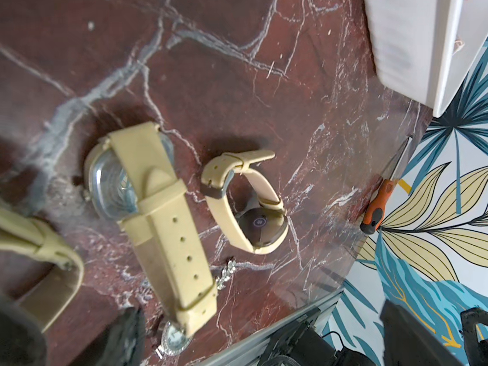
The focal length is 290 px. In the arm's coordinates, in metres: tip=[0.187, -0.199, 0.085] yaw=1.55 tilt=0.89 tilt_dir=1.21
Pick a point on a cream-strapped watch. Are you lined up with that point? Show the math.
Cream-strapped watch: at (256, 232)
Spot straight below the gripper: (206, 262)
Error right in the image ≈ 0.049 m
Error up in the image ≈ -0.056 m (as if seen from straight overhead; perspective puts the point's pixel above the landing spot)
Image right, in the arm's axes = (cos(yaw), sin(yaw)) = (cos(1.55), sin(1.55)) = (0.021, 1.000)
Image up, in the arm's axes = (-sin(yaw), cos(yaw)) = (-1.000, 0.021)
Move = error right * image right + error up * image up = 0.049 * (0.021, 1.000) + (-0.056) * (-1.000, 0.021) = (0.057, 0.048) m
Target = tip + move = (0.187, -0.199) + (0.057, 0.048) = (0.244, -0.151) m
Length of the move = sqrt(0.057^2 + 0.048^2) = 0.075 m
Lined up (within 0.02 m)? 0.075 >= 0.02, so no
